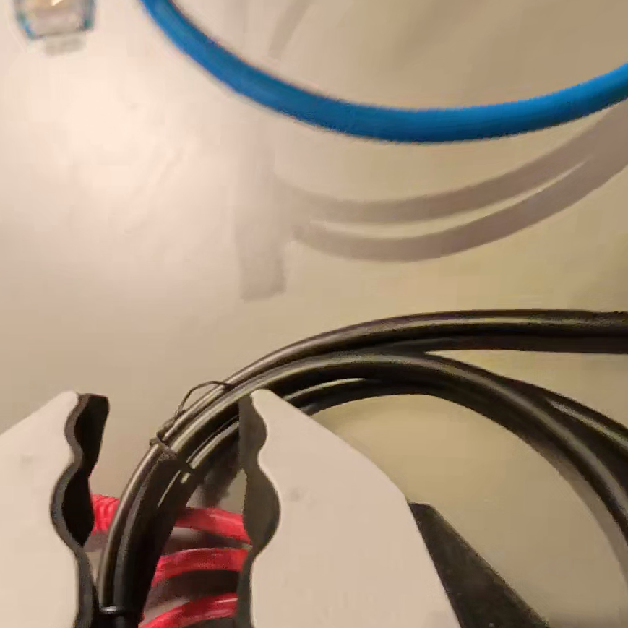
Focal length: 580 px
Is the point at (222, 429) more remote from the camera than the point at (482, 3)? True or false?
False
Does the point at (477, 576) fall at a range of less than 0.1 m from the camera? True or false?
True
How far would I have to move to get from the point at (437, 214) to the point at (477, 576) in a straight line? Give it in m. Answer in a sentence.
The segment joining the point at (437, 214) and the point at (477, 576) has a length of 0.096 m.
How far back from the lens is the point at (437, 214)? Give it in m. Answer in a sentence.
The point at (437, 214) lies at roughly 0.160 m from the camera.
How far is the point at (352, 16) from me, looking through this camera? Give it in m. Answer in a sentence.
Measured from the camera, the point at (352, 16) is 0.182 m away.
Give me the range from the camera to the point at (451, 199). Give it in m. Answer in a sentence.
Seen from the camera, the point at (451, 199) lies at a depth of 0.160 m.
